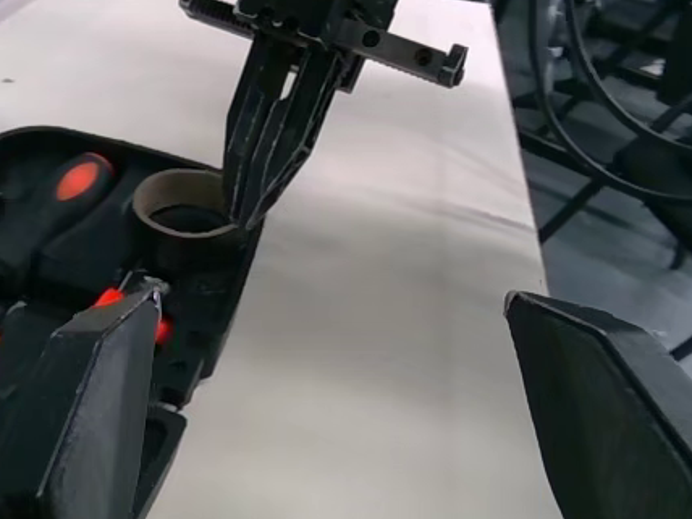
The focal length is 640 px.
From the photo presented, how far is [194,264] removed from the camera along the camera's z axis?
24.7 cm

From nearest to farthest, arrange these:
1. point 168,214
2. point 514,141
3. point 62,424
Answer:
point 62,424, point 168,214, point 514,141

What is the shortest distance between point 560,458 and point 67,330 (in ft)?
0.221

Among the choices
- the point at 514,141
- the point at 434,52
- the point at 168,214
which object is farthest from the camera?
the point at 514,141

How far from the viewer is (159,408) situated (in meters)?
0.190

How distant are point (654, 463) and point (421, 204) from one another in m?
0.291

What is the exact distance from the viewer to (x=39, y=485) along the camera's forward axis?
55 mm

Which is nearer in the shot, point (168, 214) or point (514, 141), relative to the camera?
point (168, 214)

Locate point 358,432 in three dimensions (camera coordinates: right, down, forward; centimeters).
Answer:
(0.4, 6.2, 22.5)

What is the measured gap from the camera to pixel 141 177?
0.285 meters

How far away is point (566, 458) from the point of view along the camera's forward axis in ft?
0.283

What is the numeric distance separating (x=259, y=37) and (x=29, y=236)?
0.117 meters

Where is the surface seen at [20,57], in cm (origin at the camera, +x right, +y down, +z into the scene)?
(-21.2, -13.2, 39.7)

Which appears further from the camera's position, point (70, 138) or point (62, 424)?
point (70, 138)

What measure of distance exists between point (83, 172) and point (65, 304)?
72mm

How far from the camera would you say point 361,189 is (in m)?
0.354

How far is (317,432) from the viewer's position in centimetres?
22.2

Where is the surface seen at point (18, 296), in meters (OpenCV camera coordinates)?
(-0.123, 0.014, 0.227)

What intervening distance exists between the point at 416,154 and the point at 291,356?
0.194m

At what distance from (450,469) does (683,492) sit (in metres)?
0.165

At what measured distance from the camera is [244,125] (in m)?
0.235

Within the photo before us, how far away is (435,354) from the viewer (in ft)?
0.867

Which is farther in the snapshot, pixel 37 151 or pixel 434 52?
pixel 37 151
